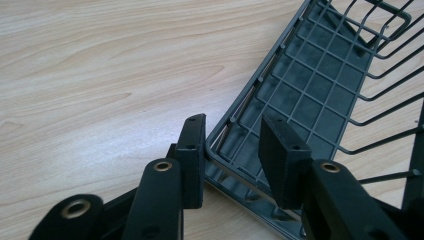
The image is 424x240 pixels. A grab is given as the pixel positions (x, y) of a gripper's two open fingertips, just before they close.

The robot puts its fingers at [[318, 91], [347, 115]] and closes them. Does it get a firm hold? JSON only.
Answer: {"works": false, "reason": "misses"}

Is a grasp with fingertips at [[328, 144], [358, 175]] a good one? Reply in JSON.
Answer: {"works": false, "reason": "slips"}

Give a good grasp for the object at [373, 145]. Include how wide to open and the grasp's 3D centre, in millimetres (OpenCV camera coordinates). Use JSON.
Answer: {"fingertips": [[349, 133], [357, 166]], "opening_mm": 32, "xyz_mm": [134, 28, 204]}

